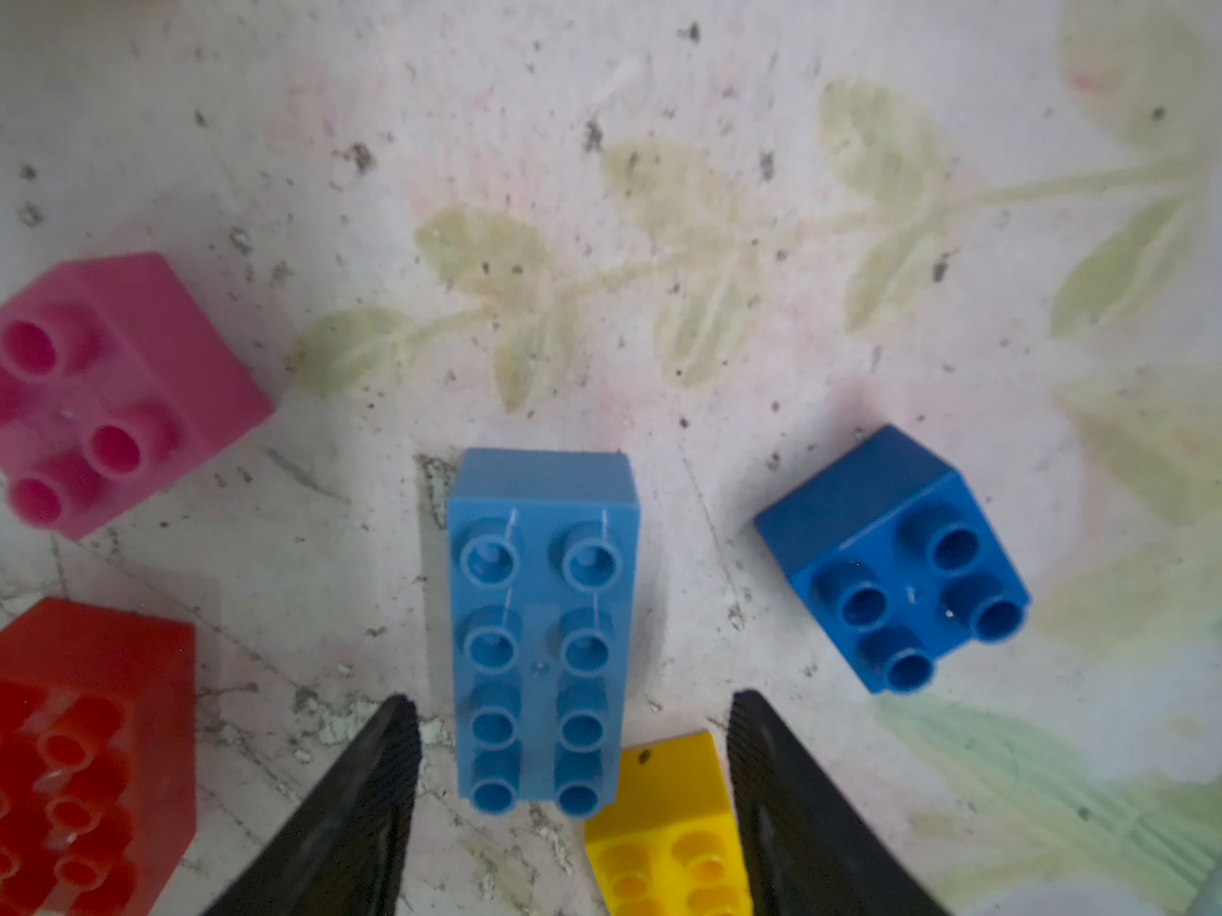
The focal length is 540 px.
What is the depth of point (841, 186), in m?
0.090
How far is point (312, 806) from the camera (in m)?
0.070
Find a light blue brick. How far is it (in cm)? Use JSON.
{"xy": [539, 510], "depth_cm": 8.7}
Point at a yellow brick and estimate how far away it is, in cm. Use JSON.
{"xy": [663, 846], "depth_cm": 11.4}
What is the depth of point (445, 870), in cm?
14.4
